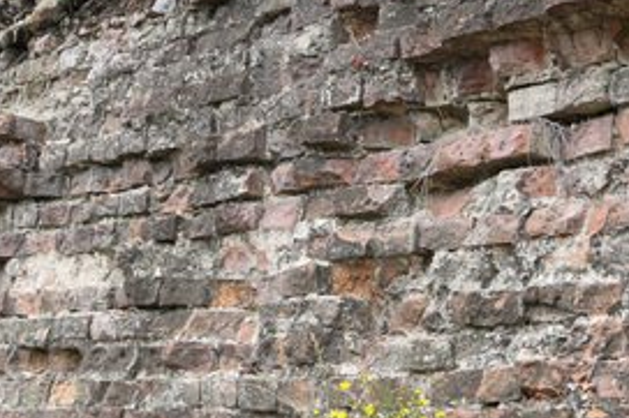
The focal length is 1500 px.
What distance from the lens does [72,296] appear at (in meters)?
5.32

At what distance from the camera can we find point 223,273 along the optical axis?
15.6 ft

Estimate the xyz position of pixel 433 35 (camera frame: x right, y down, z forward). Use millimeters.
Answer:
(329, -479, 4131)

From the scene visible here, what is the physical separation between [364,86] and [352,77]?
69mm

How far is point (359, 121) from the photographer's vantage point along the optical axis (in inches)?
176

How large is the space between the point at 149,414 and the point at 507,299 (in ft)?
4.79

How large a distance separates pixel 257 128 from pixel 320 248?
0.52m

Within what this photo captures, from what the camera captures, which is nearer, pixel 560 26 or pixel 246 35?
pixel 560 26

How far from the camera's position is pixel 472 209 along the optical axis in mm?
4052

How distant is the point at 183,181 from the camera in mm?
5004

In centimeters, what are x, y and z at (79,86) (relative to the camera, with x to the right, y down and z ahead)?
(-90, -47, 574)

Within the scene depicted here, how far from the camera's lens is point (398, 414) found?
12.8 ft

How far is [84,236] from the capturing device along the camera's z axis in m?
5.36

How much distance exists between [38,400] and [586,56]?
2.48 meters

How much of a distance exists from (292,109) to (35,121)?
1.51 metres

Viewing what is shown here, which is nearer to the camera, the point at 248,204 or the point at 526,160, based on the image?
the point at 526,160

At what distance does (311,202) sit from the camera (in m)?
4.51

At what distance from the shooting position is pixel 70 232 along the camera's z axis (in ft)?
17.9

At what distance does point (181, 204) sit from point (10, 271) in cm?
103

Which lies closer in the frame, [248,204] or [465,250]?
[465,250]

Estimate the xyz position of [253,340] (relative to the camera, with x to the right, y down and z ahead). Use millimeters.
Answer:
(-186, 398, 4565)
